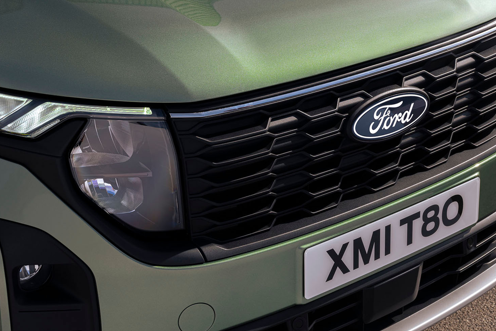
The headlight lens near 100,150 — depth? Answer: 1.89 metres, roughly.
